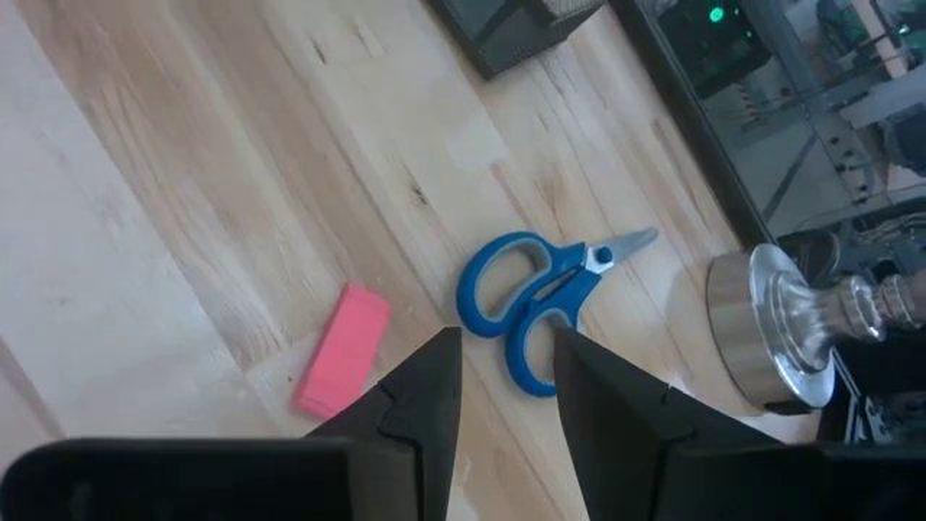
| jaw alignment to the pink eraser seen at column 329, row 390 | left 56 mm, down 40 mm |
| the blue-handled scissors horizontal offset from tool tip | right 48 mm |
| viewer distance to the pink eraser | 158 mm |
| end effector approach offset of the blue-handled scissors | 139 mm |
